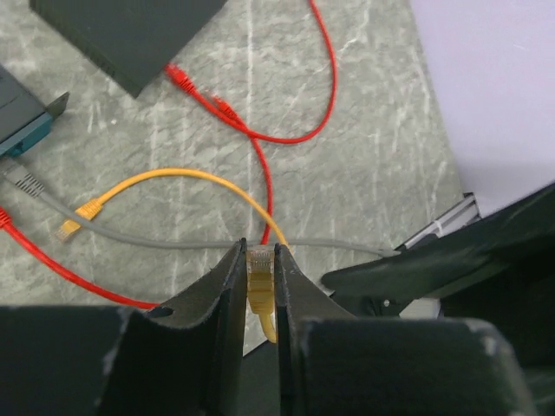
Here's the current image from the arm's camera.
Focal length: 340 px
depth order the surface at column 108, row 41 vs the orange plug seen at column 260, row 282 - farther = surface at column 108, row 41
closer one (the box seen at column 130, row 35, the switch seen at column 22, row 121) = switch
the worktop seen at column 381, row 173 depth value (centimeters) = 51.8
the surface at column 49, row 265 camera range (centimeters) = 23.5
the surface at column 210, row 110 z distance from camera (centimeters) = 34.3
